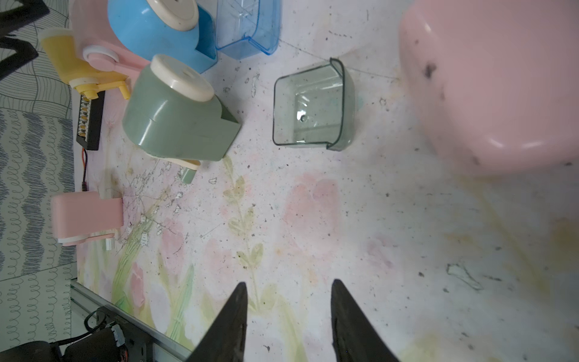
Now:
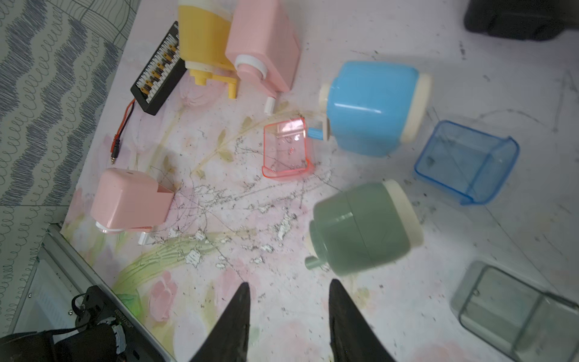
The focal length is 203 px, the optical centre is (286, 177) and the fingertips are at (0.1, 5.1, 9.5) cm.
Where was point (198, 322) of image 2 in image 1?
[160, 288]
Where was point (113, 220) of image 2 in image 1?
[64, 230]
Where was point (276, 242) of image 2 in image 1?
[182, 186]
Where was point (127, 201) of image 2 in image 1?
[69, 212]
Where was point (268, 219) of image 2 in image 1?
[173, 172]
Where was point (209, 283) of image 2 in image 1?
[157, 251]
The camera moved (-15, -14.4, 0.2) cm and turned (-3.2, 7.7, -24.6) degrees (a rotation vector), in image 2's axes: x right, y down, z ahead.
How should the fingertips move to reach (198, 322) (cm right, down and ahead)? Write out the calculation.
In image 1: (160, 288)
Lens distortion: small
Without the rotation = (160, 288) rotated by (3.2, -7.7, 24.6) degrees = (85, 212)
Disparity in x = 85 - 198 = -113 px
Pixels from centre = 85 - 286 = -201 px
Depth = (focal length * move right - pixels from centre * move ahead) / disparity = (203 * (-15) - (-201) * 0.2) / (-113) = (-3045 - (-40.2)) / (-113) = -3004.8 / (-113) = 26.6 cm
Right of the camera: about -11.5 cm
Down from the camera: about 17.8 cm
Offset = (right, down, depth) - fingertips = (-11.5, 17.8, 26.6) - (0.1, 5.1, 9.5) = (-11.6, 12.7, 17.1) cm
Between the fingers? no
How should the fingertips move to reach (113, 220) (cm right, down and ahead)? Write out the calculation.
In image 1: (64, 230)
Lens distortion: small
Without the rotation = (64, 230) rotated by (3.2, -7.7, 24.6) degrees = (-6, 106)
Disparity in x = -6 - 113 = -119 px
Pixels from centre = -6 - 286 = -292 px
Depth = (focal length * move right - pixels from centre * move ahead) / disparity = (203 * (-15) - (-292) * 0.2) / (-119) = (-3045 - (-58.4)) / (-119) = -2986.6 / (-119) = 25.1 cm
Right of the camera: about -21.5 cm
Down from the camera: about 5.0 cm
Offset = (right, down, depth) - fingertips = (-21.5, 5.0, 25.1) - (0.1, 5.1, 9.5) = (-21.6, -0.1, 15.6) cm
Between the fingers? no
